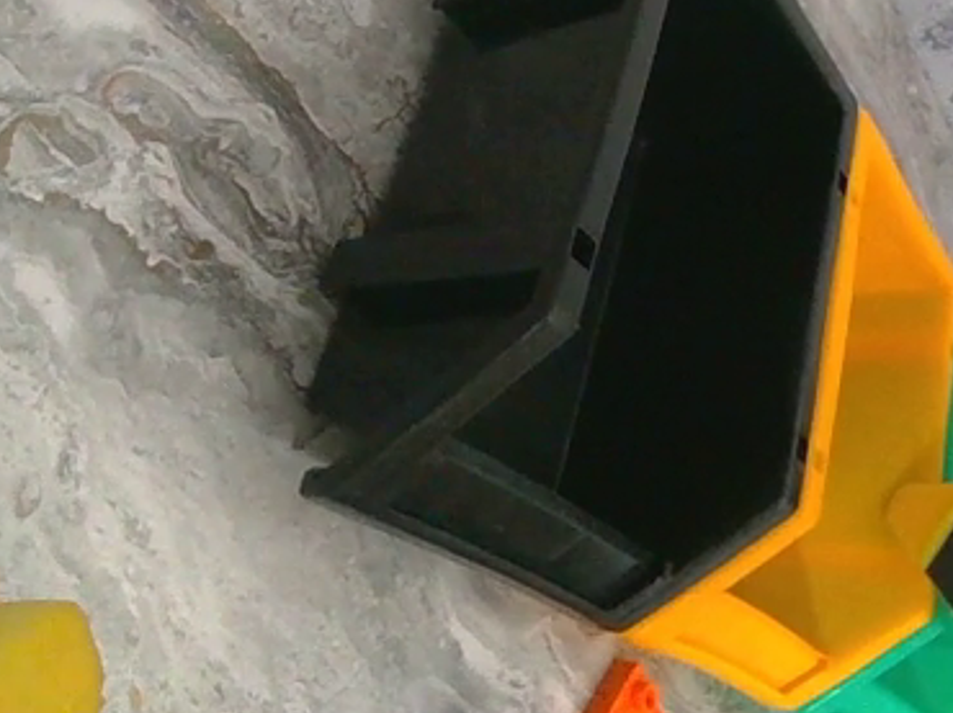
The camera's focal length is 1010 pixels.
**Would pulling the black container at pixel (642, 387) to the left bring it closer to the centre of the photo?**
yes

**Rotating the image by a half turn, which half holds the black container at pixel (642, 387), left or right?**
left

